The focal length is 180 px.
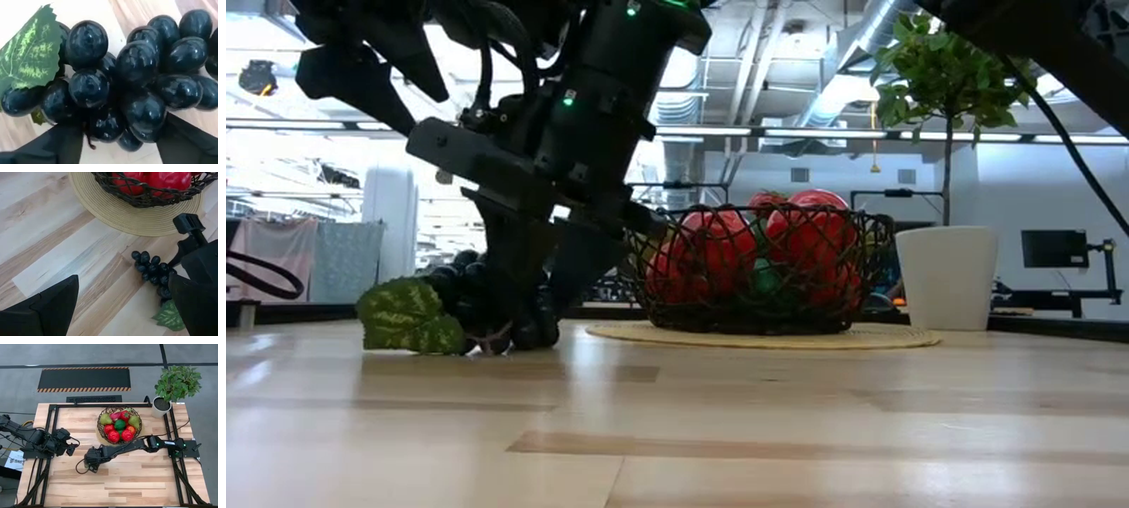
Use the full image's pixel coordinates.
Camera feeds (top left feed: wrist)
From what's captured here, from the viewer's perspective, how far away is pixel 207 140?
2.67 inches

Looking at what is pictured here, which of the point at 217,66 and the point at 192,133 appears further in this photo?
the point at 217,66

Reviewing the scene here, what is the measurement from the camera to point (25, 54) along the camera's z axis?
0.088 meters

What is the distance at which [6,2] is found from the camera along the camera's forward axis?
12.7 cm

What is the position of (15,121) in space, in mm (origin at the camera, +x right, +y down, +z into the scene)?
(-68, 28, 125)

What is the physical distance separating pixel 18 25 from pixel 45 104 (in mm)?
76

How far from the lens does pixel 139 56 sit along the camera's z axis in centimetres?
7.7

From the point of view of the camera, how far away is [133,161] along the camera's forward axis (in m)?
0.125

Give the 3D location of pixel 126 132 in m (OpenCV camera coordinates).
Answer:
(0.009, 0.026, 0.094)

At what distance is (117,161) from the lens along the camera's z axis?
125 mm

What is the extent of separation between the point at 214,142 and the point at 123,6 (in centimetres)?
10.3

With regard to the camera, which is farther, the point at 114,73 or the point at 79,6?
the point at 79,6

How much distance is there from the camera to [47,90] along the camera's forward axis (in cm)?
8.7

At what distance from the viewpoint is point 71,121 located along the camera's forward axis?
86 mm

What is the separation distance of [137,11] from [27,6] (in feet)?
0.261

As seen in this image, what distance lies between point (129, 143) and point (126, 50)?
4.9 cm
